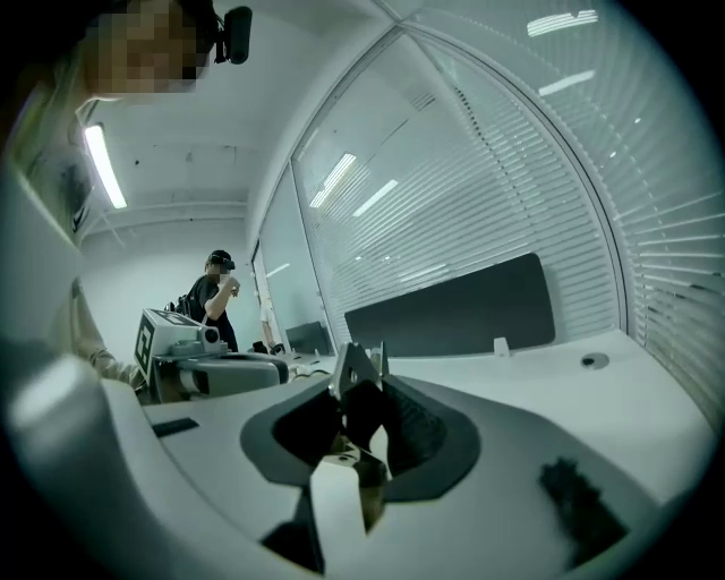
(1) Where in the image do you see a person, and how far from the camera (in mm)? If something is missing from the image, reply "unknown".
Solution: [215, 297], 782 millimeters
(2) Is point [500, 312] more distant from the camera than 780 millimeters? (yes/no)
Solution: No
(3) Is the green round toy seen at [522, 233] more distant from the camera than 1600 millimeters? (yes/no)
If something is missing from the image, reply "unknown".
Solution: unknown
